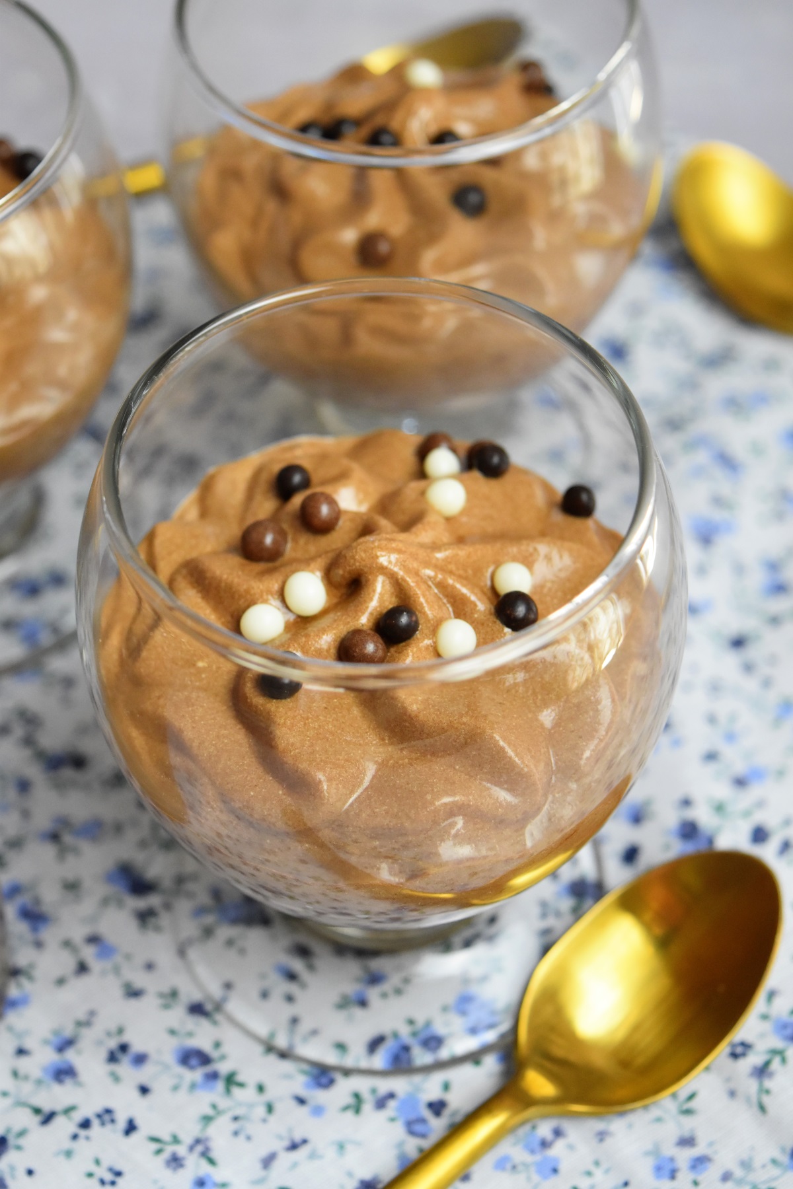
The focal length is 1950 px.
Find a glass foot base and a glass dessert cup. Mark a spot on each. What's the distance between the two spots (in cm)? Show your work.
Glass foot base: pixel (370, 983), depth ~ 30.6 cm
Glass dessert cup: pixel (380, 719), depth ~ 25.3 cm
Difference in the image plane ~ 4.5 cm
Depth difference = 30.6 - 25.3 = 5.3 cm
Straight-line distance = sqrt(difference in the image plane**2 + depth difference**2) = sqrt(4.5**2 + 5.3**2) = 7.0 cm
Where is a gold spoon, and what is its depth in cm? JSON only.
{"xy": [437, 49], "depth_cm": 42.3}
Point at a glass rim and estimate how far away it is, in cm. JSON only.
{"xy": [334, 667], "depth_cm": 24.1}
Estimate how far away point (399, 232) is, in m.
0.342
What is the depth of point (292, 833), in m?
0.258
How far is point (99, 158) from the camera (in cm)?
34.2
